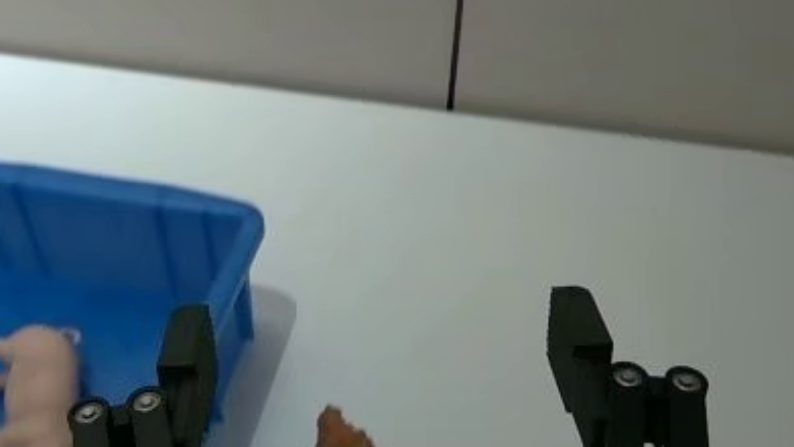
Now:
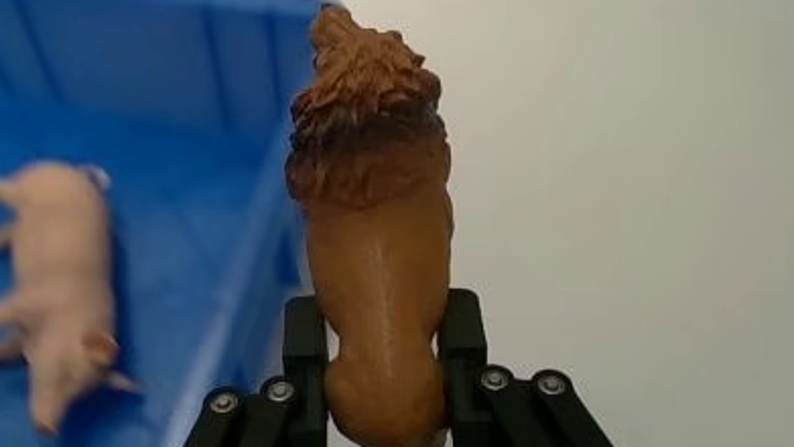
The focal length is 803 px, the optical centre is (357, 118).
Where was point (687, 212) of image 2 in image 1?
[526, 360]
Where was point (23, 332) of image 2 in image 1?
out of view
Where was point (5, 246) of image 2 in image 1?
out of view
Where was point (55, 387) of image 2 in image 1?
out of view
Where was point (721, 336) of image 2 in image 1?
out of view
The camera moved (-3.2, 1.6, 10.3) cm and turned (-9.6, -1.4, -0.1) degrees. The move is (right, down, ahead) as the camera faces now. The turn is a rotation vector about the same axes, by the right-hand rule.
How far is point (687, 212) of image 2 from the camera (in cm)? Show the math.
Same point in image 1: (526, 360)
Lens distortion: small
Without the rotation = (526, 360) rotated by (9.6, 1.4, 0.1) degrees = (540, 220)
Shift in x = 540 − 687 = -147 px
Pixels from centre = 540 − 357 = 183 px
Depth = (focal length × move right − pixels from centre × move ahead) ÷ shift = (803 × (-3.2) − 183 × 10.3) ÷ (-147) = (-2569.6 − 1884.9) ÷ (-147) = -4454.5 ÷ (-147) = 30.3 cm
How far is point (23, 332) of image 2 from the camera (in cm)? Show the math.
Same point in image 1: out of view, so can't triangulate
Depth ≈ 23.6 cm
